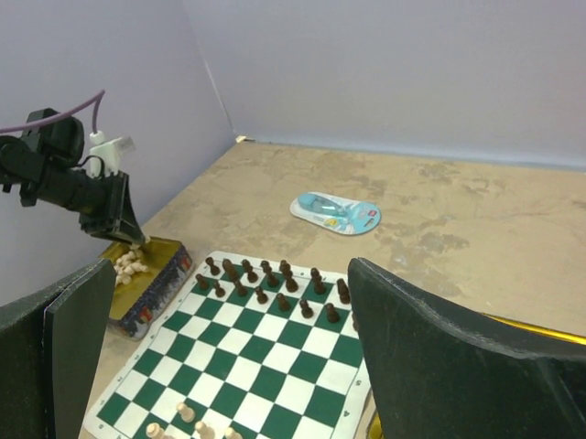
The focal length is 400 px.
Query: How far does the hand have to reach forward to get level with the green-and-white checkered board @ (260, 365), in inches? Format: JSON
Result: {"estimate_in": 3.7}
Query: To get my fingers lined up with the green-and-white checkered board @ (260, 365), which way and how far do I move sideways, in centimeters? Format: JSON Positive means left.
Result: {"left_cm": -3.4}
